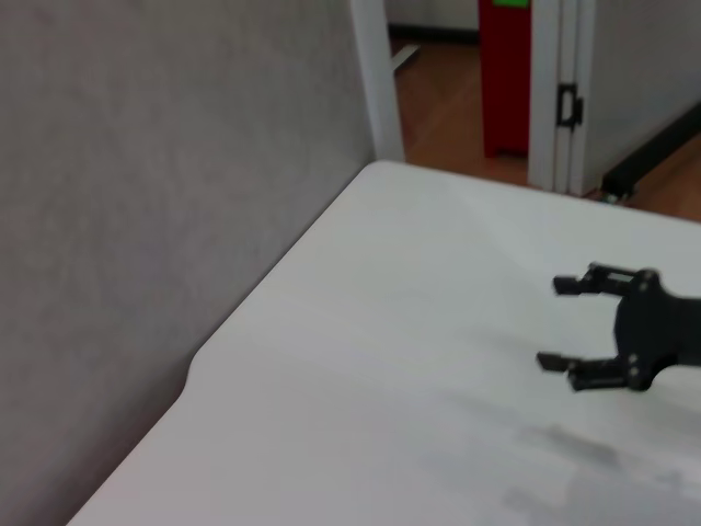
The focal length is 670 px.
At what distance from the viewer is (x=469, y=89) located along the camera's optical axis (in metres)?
2.482

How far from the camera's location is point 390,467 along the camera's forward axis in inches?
23.30

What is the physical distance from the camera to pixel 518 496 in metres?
0.551

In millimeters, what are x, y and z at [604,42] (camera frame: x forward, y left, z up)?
(1568, -606, 521)

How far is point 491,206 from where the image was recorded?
816 mm

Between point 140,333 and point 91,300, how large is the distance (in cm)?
7.5

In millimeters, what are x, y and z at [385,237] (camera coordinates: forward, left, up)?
(815, -51, 35)

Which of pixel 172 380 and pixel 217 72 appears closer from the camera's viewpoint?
pixel 217 72

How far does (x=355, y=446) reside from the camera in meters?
0.614

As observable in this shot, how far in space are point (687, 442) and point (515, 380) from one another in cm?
14.8

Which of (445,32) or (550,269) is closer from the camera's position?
(550,269)

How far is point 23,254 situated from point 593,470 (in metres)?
0.497

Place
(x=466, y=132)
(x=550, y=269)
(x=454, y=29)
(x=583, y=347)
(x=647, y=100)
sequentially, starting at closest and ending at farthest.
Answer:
(x=583, y=347), (x=550, y=269), (x=647, y=100), (x=466, y=132), (x=454, y=29)

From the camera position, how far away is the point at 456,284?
73.6 centimetres

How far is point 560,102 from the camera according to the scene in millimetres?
1719

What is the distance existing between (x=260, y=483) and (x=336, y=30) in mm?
520

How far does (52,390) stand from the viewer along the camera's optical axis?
1.998 ft

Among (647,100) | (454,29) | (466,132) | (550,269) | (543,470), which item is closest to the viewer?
(543,470)

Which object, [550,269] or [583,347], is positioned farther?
[550,269]

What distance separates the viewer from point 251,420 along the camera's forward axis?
0.658m

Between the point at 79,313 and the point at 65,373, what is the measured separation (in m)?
0.057

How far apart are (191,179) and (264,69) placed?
0.481ft

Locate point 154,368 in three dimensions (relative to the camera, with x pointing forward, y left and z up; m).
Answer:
(0.705, 0.198, -0.108)
